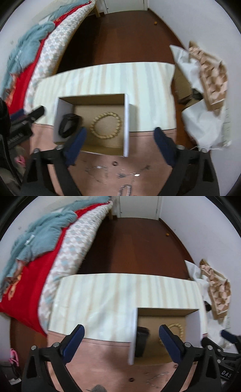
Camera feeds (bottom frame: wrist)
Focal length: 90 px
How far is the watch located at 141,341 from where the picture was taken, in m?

0.178 m.

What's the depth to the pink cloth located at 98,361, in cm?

20.4 cm.

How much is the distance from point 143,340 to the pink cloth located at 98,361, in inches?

5.6 in.

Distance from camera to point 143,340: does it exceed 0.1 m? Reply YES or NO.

YES.

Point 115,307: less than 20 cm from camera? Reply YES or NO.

NO.

